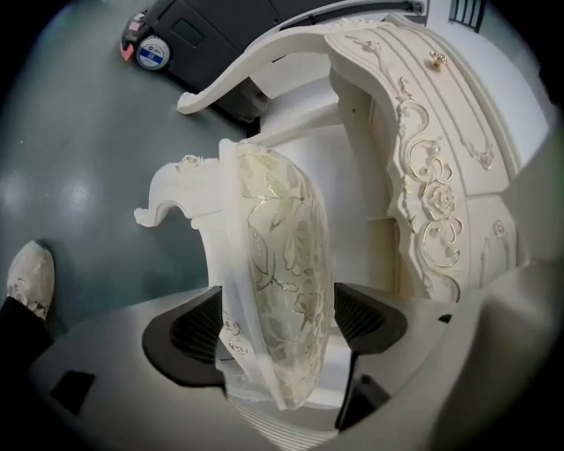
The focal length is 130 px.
**How far is the spot at pixel column 373, row 198 from where the picture was taken, in centimetres? Leave out the unit.**
38.7

**Please report the distance between the lens and the spot at pixel column 356, row 194. Use centimetres. Leave out the unit.**
43.2

**the depth at the spot at pixel column 364, row 155, in centimetres? Leave out the unit.**
39.5

**What's the straight distance from the spot at pixel column 356, row 194 over to the spot at pixel column 331, row 107, in centimetres? Leave out the unit.**
37.7

**Tell me the distance from the viewpoint to the spot at pixel column 357, row 203. Use centimetres. Leave out the unit.**
43.1

**Compute the depth of the spot at pixel column 369, row 281 in camera coordinates. Use centimetres. Leave out the unit.**
40.1

